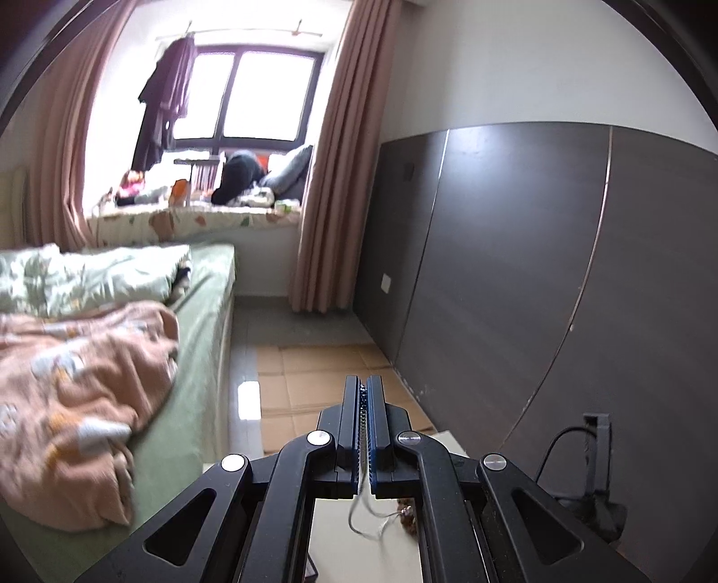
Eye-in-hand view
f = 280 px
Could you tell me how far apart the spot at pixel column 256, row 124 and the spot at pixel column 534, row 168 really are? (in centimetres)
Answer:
237.1 centimetres.
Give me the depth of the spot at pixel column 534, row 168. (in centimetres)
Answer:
61.3 centimetres.
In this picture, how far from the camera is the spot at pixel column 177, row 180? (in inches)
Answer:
51.1 inches.
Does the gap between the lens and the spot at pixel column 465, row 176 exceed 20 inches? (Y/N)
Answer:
Y.
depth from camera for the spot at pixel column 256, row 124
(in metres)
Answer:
1.962 metres.
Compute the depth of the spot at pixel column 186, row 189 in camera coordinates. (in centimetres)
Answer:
134.9 centimetres.
